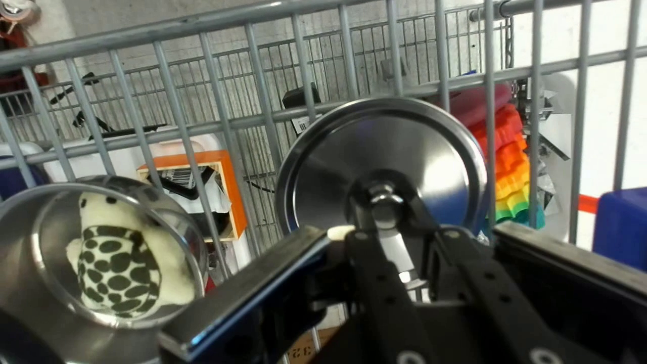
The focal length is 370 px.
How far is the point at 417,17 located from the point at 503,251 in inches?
27.48

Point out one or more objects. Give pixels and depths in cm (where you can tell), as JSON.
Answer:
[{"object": "pale toy turtle", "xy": [117, 268], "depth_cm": 16.8}, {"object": "lid", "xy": [328, 152]}, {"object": "pot", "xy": [17, 247], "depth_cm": 17.8}]

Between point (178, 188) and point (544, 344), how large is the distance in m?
0.564

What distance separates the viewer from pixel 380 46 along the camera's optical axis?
0.741 meters

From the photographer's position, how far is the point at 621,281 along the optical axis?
9.5cm

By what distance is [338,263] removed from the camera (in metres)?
0.115

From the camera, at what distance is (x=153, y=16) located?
0.783 meters

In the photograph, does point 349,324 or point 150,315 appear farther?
point 150,315

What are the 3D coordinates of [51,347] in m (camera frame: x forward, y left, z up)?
(0.174, 0.128, -0.077)

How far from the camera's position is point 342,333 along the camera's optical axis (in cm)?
9.0

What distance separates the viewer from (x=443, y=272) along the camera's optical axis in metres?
0.104

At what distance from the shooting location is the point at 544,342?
0.074 meters

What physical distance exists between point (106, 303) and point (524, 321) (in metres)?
0.175

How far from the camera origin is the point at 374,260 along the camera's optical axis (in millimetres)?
109

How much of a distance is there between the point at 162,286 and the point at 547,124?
647 mm

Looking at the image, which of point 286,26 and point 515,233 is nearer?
point 515,233

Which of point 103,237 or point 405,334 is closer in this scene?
point 405,334

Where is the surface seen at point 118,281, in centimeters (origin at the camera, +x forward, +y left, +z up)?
(17.0, 9.4, -4.5)
